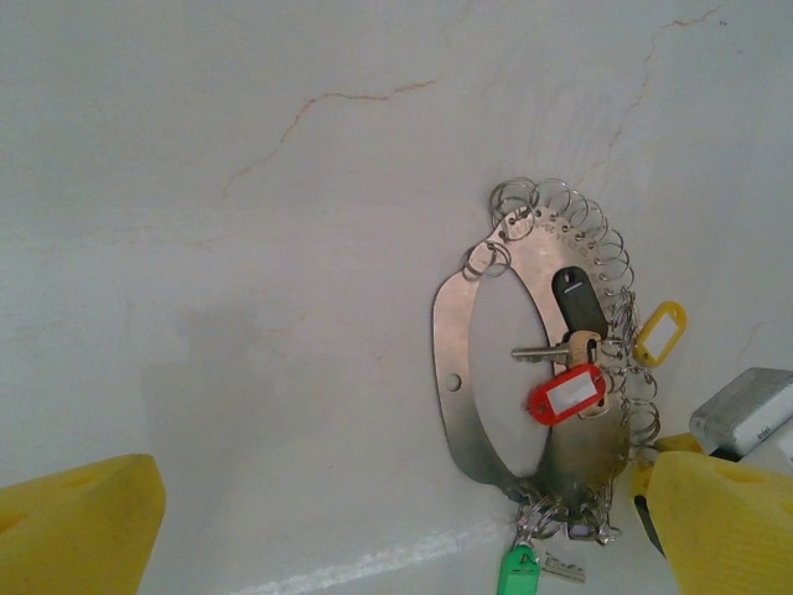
Operator: The green tag at pixel (518, 577): offset from the fingertips, in the hand frame?
Robot: 2.4 in right / 6.6 in down / 3.7 in forward
Operator: Determine the left-right offset of the yellow tag at pixel (664, 327) from the fingertips.
Robot: 6.3 in right
Operator: Is the gripper to the left of the red tag at pixel (576, 389) in the image? Yes or no?
Robot: yes
